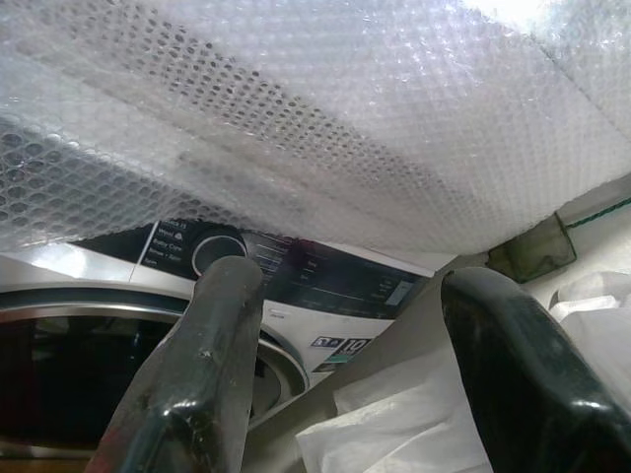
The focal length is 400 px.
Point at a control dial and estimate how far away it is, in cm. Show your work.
Location: (218, 245)
Opposite edges: (192, 260), (240, 238)
Apparent size = √((240 - 192)² + (260 - 238)²) = 53 px
True size ≈ 4.7 cm
Depth = focal length · true size / apparent size = 400 · 4.7 / 53 = 35.5 cm
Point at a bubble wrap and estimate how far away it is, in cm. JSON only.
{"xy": [412, 125], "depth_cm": 26.6}
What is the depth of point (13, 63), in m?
0.20
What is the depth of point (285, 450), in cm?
75.2
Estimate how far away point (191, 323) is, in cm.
6.7
